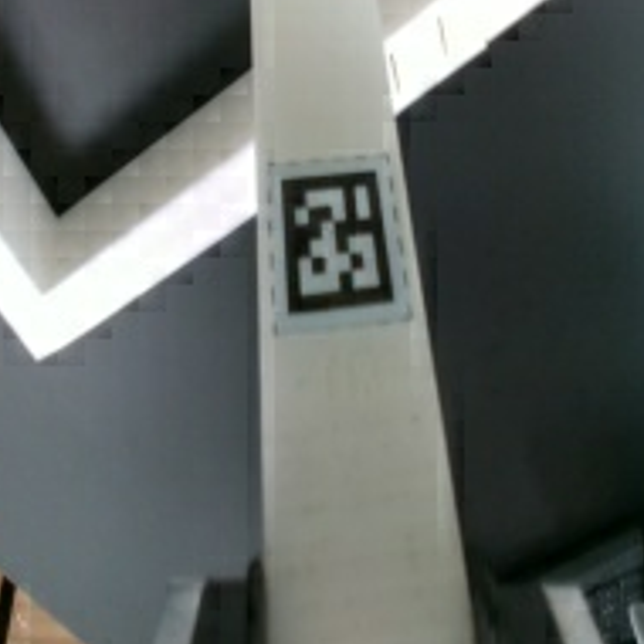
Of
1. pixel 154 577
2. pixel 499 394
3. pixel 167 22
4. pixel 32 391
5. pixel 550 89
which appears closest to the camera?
pixel 167 22

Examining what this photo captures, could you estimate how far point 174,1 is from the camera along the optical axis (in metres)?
0.227

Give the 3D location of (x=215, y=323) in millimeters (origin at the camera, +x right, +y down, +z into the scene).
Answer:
(-61, 1, 309)

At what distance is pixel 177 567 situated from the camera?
0.419m

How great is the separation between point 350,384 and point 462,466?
0.329 meters

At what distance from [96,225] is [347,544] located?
0.206 metres

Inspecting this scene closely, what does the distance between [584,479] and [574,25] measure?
0.815 feet

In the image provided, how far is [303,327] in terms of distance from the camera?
92mm

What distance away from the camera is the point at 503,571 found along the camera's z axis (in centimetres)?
47.7

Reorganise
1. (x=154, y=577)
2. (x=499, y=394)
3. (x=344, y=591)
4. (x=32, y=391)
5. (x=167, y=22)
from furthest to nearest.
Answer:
(x=154, y=577)
(x=499, y=394)
(x=32, y=391)
(x=167, y=22)
(x=344, y=591)

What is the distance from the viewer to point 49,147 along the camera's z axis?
0.250 metres

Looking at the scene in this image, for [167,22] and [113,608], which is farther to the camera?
[113,608]

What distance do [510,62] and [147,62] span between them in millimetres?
166

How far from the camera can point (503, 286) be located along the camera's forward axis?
319mm

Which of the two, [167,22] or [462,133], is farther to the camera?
[462,133]

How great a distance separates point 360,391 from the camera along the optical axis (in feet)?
0.288

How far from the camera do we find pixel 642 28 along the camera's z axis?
253 millimetres

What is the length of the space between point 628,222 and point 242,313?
225 millimetres

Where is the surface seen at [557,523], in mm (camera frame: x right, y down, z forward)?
(200, 96, 450)

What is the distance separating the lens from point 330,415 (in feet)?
0.284

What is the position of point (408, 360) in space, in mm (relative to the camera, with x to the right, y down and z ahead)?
(15, 4, 90)

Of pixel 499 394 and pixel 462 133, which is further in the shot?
pixel 499 394

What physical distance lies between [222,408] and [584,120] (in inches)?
8.97
